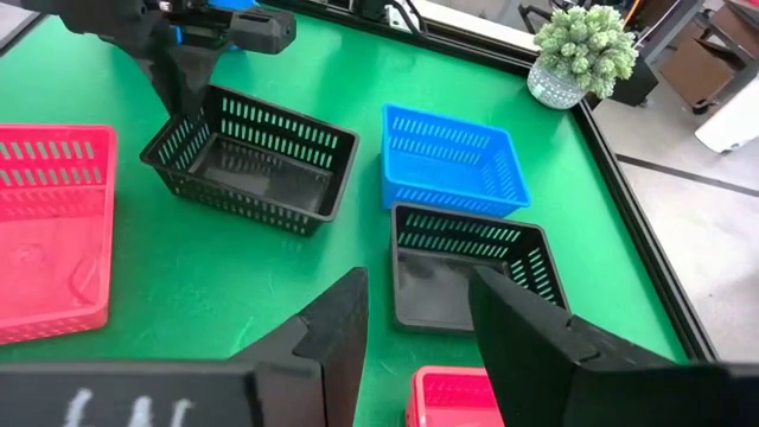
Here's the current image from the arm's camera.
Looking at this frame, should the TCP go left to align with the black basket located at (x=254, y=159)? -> yes
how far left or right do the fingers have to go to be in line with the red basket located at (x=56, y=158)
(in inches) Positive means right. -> -10.0
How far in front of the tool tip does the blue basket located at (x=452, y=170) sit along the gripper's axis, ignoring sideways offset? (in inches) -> 13.5
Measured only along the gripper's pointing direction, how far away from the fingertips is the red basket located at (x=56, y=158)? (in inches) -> 7.3
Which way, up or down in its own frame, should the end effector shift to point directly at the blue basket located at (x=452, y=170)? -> down
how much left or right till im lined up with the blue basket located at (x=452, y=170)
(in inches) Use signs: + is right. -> +2.8
